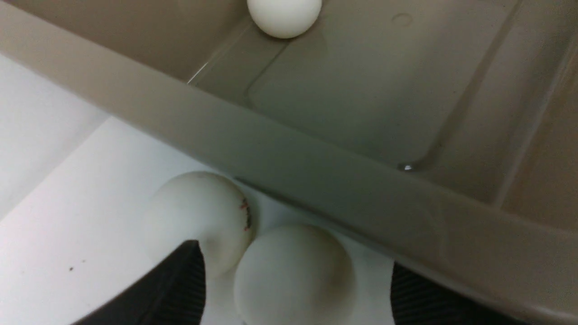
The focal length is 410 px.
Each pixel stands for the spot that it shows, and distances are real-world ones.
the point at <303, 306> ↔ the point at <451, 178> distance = 87 millimetres
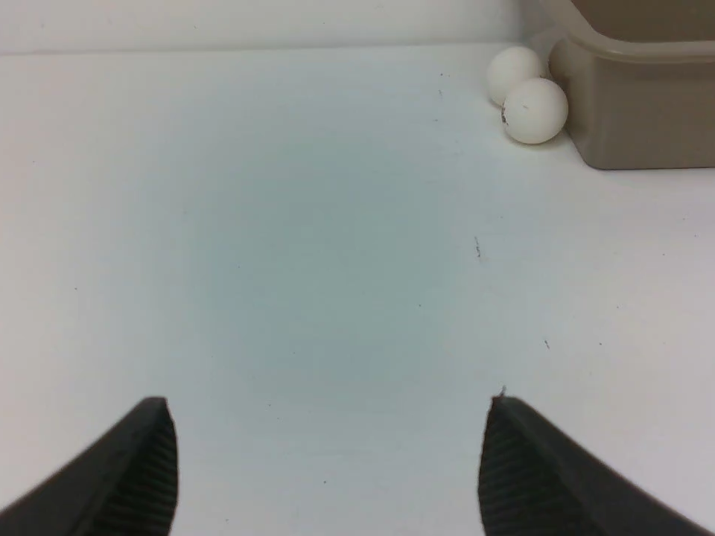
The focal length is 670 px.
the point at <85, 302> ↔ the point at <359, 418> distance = 149 millimetres
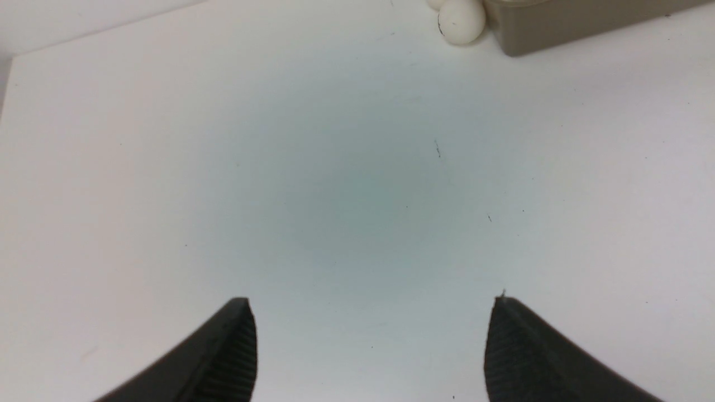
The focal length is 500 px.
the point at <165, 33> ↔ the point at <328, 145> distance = 234 millimetres
